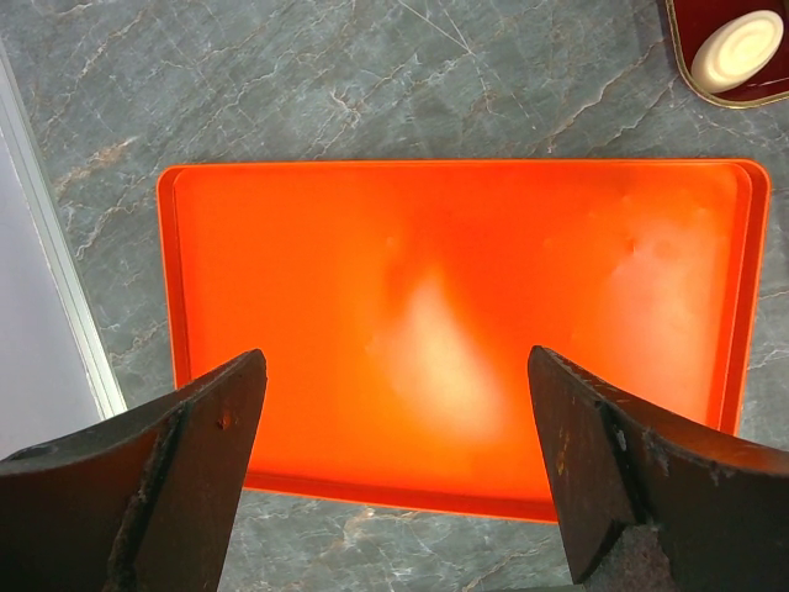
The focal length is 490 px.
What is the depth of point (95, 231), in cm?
30.8
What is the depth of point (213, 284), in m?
0.299
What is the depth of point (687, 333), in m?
0.255
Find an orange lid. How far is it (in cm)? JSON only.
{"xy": [456, 310], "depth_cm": 27.5}
